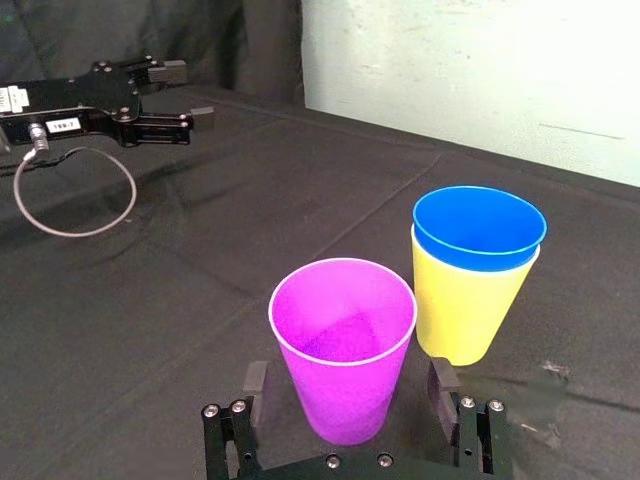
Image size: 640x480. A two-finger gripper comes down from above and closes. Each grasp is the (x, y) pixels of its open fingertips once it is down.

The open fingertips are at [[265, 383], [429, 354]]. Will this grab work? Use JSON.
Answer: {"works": true}

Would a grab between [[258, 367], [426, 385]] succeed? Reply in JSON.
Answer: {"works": true}

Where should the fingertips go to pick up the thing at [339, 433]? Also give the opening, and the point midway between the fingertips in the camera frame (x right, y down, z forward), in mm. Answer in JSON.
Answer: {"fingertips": [[254, 350], [433, 345]], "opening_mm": 85, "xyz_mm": [9, 49, 187]}

